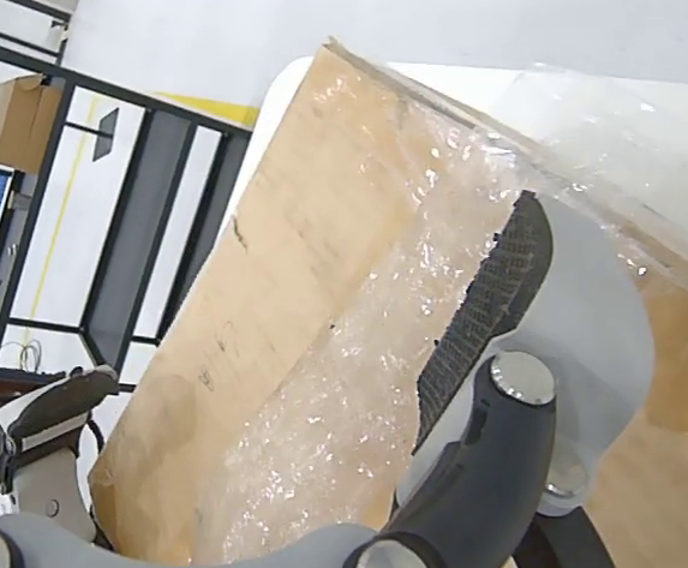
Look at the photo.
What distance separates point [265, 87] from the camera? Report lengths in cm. 168.0
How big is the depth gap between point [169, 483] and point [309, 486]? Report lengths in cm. 8.0
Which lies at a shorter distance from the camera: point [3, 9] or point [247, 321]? point [247, 321]
